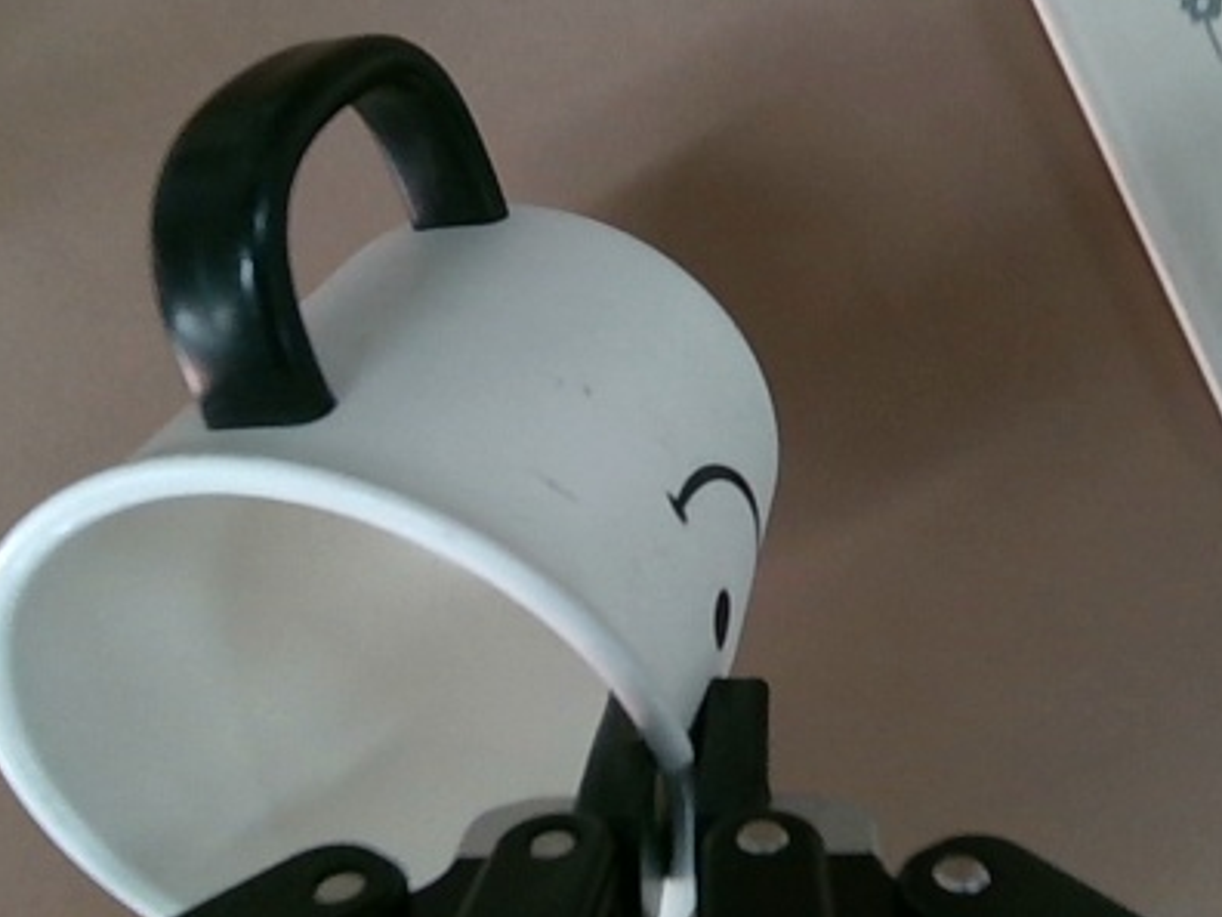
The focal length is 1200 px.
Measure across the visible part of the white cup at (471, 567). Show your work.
Actual size ≈ 6.9 cm
Opposite edges: (165, 430), (712, 675)
Apparent size = √((712 − 165)² + (675 − 430)²) = 599 px
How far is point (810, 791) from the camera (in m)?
0.376
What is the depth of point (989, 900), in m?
0.105
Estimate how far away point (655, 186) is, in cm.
32.4
